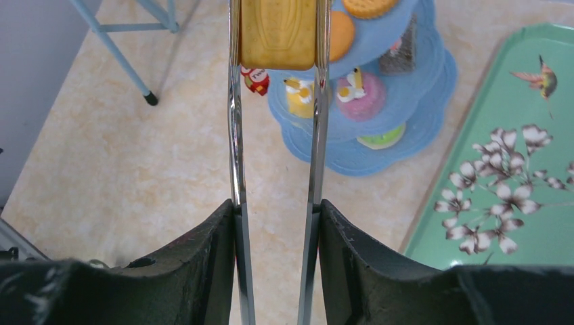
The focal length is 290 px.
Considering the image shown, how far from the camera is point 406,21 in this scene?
214mm

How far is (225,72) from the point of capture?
1.713 feet

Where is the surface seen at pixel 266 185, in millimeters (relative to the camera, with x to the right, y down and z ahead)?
(-33, 33, 463)

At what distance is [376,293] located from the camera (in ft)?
0.199

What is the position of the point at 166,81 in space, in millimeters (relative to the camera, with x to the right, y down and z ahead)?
(-232, -160, 562)

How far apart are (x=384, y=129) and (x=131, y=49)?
557mm

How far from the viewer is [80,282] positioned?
0.037 meters

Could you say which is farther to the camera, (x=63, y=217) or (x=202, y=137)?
(x=63, y=217)

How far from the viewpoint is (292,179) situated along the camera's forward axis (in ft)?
1.480

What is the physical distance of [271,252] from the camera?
0.442m

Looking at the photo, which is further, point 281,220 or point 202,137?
point 202,137

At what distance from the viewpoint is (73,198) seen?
1.934 feet

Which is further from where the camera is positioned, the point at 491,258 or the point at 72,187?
the point at 72,187

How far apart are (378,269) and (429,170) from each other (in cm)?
36.9

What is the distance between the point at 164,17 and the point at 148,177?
0.947 feet

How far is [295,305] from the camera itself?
41.8 cm

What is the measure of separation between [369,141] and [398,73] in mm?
114
